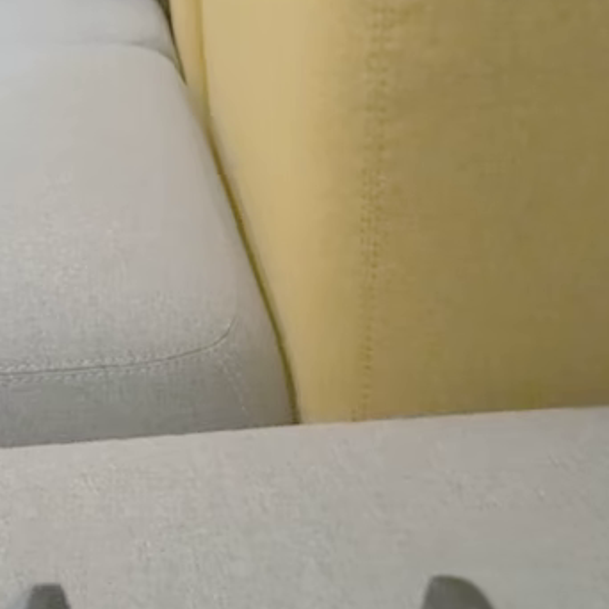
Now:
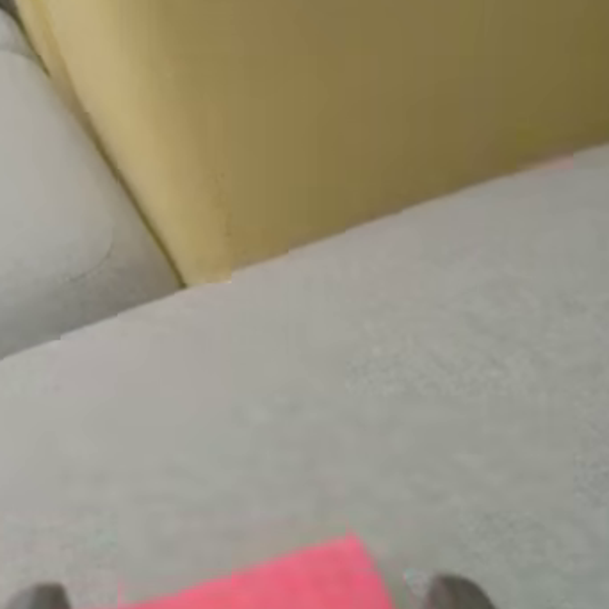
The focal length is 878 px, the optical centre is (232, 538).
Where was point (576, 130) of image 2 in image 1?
out of view
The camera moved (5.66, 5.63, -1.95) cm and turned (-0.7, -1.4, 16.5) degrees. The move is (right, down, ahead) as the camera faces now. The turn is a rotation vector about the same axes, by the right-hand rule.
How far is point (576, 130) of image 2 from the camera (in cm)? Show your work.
Same point in image 1: out of view, so can't triangulate
Estimated depth ≈ 52.4 cm
